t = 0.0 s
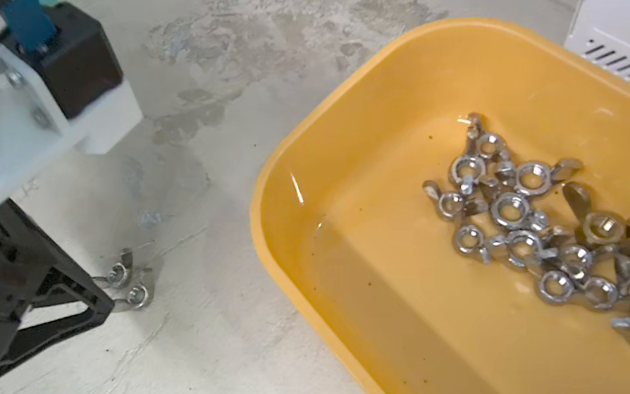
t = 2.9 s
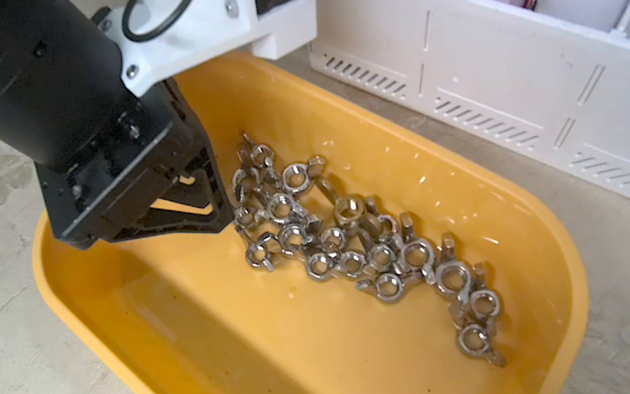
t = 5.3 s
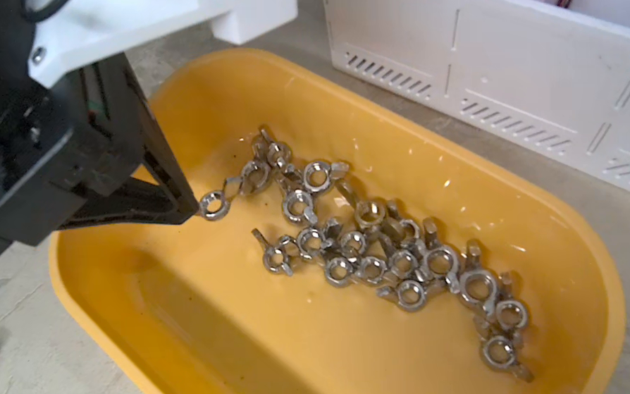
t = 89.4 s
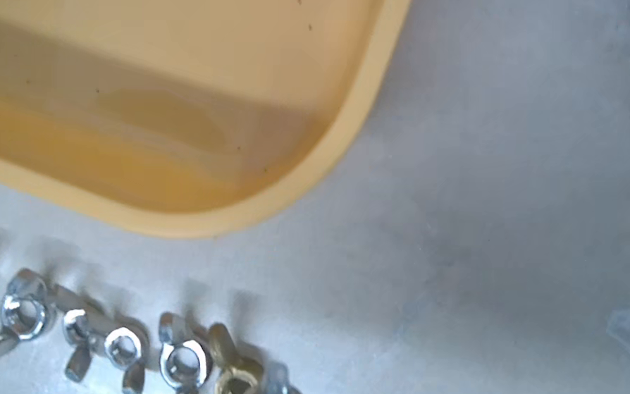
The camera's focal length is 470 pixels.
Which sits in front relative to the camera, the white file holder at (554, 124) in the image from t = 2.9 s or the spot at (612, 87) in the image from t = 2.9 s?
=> The spot at (612, 87) in the image from t = 2.9 s.
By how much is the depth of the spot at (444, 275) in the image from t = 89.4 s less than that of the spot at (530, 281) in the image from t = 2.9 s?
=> 6.0 cm.
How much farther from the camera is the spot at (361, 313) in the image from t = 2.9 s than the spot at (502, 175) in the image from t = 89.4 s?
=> 9.3 cm.
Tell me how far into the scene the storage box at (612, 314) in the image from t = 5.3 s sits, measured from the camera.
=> 18.4 cm.
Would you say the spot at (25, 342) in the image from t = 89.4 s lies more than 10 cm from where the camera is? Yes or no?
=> Yes.
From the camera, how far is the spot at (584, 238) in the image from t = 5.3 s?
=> 19.9 cm.
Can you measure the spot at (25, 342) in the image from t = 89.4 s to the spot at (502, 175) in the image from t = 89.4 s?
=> 19.1 cm.
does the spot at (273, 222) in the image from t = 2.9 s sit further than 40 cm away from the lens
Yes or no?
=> No.
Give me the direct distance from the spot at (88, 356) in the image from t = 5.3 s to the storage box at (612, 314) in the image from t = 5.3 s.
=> 27.0 cm.
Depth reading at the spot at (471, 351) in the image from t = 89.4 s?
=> 17.5 cm.
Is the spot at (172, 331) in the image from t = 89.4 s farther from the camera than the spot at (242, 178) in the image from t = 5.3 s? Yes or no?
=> No.
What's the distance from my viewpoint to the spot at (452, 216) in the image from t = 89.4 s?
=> 17.6 cm.
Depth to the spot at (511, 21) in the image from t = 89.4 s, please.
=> 17.7 cm.
